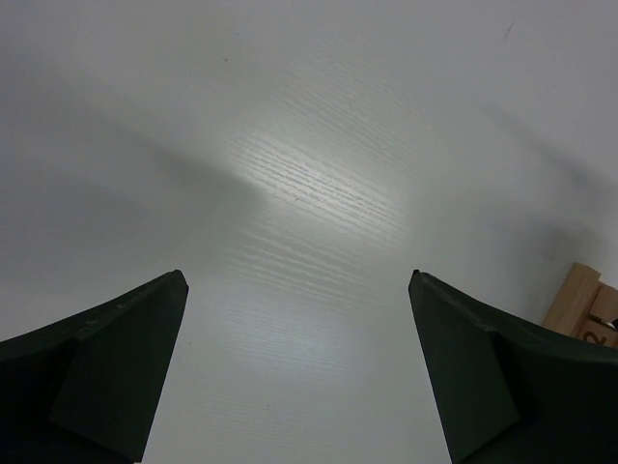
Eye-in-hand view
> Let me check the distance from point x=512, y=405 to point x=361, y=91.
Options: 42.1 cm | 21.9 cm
21.9 cm
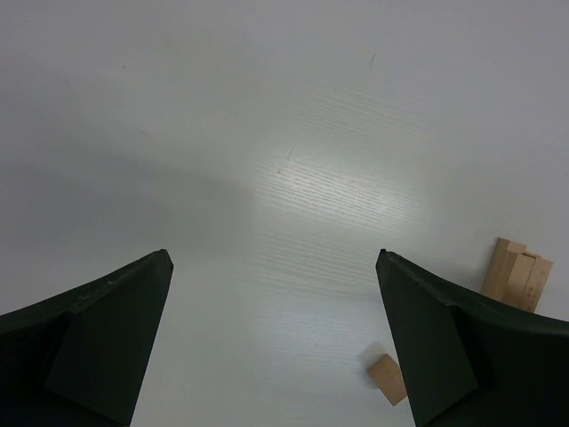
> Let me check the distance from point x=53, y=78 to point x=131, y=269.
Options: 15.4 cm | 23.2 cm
23.2 cm
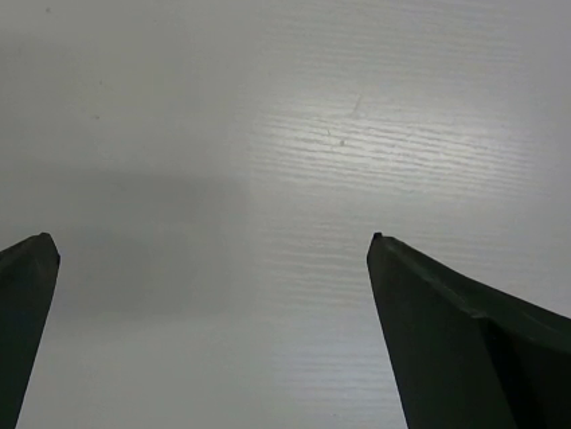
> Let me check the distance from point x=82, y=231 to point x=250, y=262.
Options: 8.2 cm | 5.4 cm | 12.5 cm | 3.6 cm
8.2 cm
